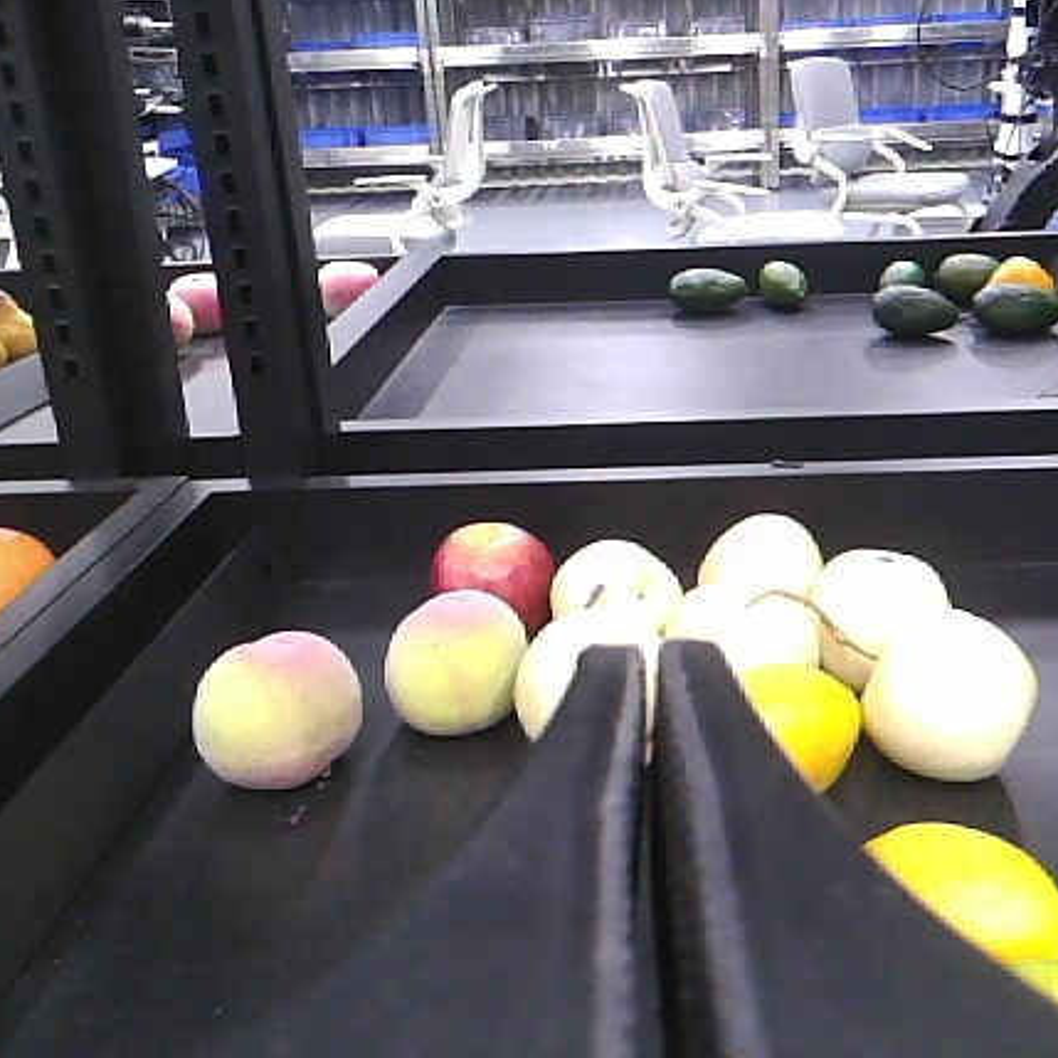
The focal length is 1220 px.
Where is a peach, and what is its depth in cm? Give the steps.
Location: (277, 711)
Endpoints: (193, 710), (361, 710)
Size in the image = 361 - 193 = 168 px
Actual size: about 8.0 cm
Depth = focal length * actual size / size in the image = 1220 * 8.0 / 168 = 58.1 cm
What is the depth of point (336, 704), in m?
0.61
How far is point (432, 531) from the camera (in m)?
0.83
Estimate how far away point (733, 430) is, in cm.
90.7
